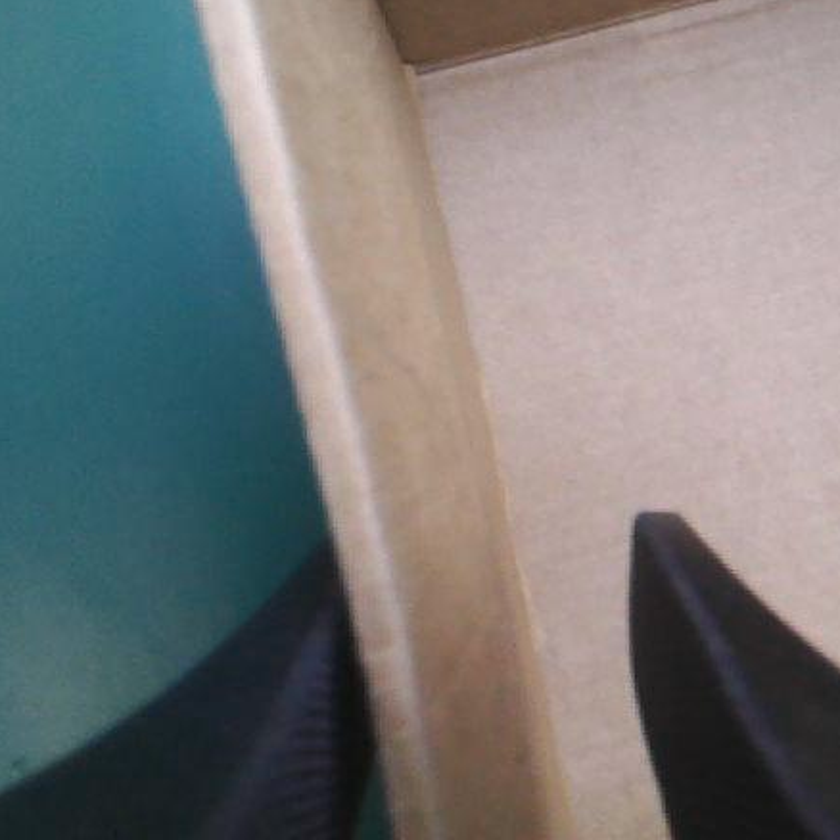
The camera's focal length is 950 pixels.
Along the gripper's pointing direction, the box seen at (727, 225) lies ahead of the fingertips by 7.1 centimetres.
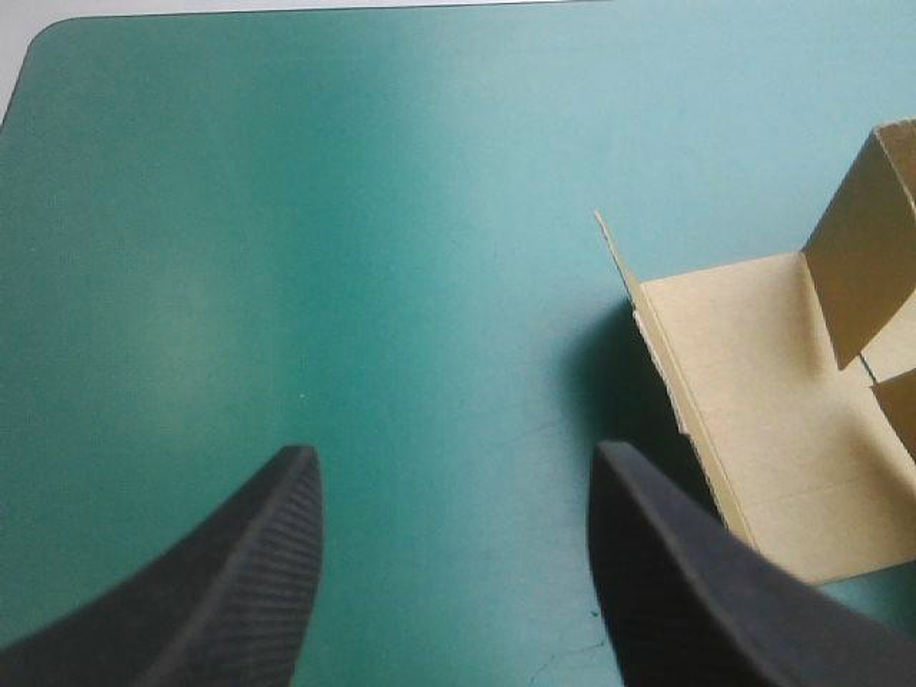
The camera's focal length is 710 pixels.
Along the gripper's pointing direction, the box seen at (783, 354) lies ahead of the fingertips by 25.1 centimetres.
